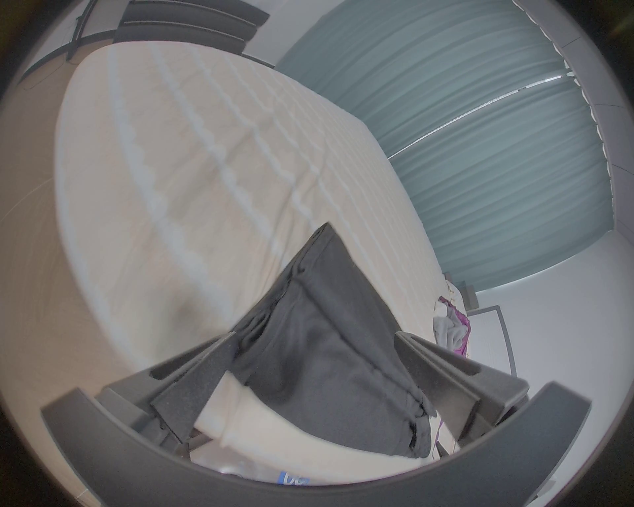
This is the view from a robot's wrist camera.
As far as I can tell, the point at (311,234) is 21.0 centimetres from the camera.
The photo places the point at (413,257) at a depth of 57.4 centimetres.
Seen from the camera, the point at (218,237) lies at a depth of 13.0 centimetres.
The point at (443,186) is at a depth of 123.4 centimetres.
